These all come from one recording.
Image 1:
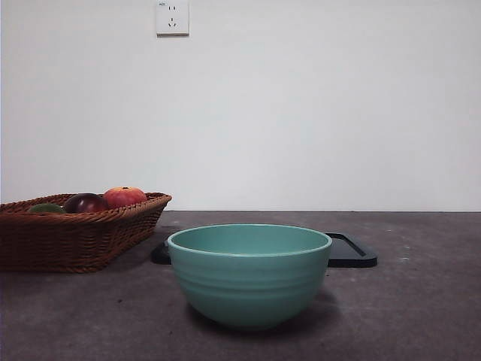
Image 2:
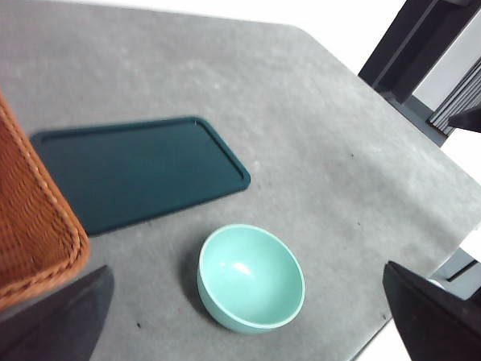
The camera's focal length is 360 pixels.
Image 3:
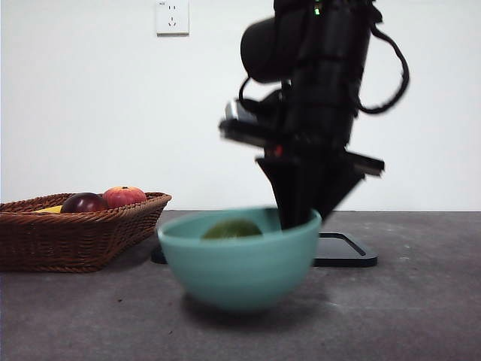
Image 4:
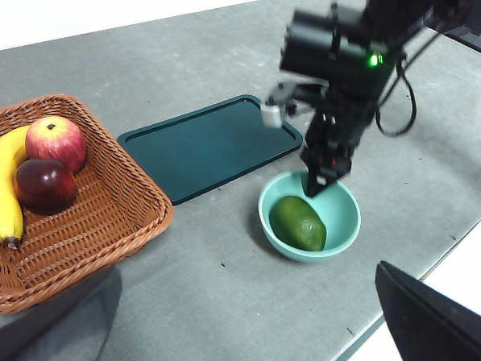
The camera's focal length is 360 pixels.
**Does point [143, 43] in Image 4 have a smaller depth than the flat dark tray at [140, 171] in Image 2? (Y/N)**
N.

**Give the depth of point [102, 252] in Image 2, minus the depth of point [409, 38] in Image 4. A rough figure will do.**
5 cm.

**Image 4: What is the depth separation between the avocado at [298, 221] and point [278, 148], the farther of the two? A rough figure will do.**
15 cm.

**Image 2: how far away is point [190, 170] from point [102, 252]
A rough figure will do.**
18 cm.

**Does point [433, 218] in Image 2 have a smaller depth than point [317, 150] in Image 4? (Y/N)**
N.

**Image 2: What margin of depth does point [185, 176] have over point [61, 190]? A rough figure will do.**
10 cm.

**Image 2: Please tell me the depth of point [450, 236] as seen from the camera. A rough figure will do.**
69 cm.

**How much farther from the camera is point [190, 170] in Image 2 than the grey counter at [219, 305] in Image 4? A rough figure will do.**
13 cm.

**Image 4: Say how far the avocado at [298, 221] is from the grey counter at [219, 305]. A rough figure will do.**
13 cm.

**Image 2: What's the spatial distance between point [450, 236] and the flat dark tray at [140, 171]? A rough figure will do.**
58 cm.

